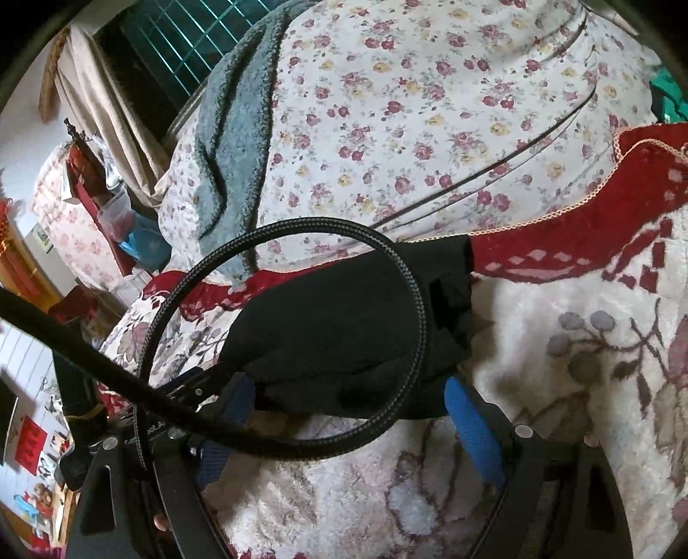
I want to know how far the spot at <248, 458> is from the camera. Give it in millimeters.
205
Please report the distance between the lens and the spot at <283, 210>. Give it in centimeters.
49.5
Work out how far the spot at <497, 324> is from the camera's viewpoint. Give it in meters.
0.196
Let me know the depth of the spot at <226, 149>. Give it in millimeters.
508
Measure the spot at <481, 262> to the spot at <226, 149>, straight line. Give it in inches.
23.4
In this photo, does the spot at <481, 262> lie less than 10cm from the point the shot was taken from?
no
